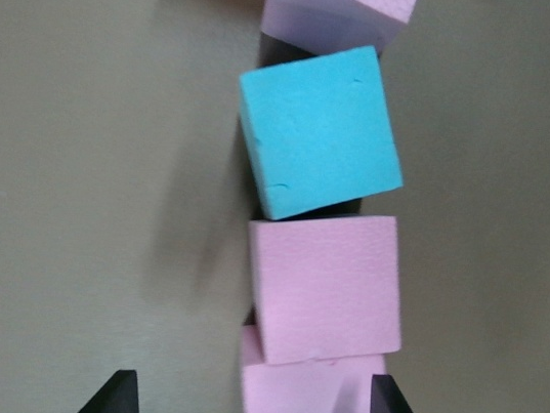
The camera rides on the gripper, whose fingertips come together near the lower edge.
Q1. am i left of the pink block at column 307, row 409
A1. Yes

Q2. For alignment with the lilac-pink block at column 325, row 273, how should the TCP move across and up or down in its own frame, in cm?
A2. 2.9 right, then 5.0 up

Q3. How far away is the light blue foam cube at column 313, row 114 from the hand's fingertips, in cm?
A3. 11.9

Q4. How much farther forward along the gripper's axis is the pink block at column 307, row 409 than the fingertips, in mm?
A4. 9

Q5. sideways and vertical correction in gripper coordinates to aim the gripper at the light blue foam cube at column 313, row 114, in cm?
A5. 2.5 right, then 11.6 up

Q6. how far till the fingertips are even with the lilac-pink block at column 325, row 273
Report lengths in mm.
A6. 7

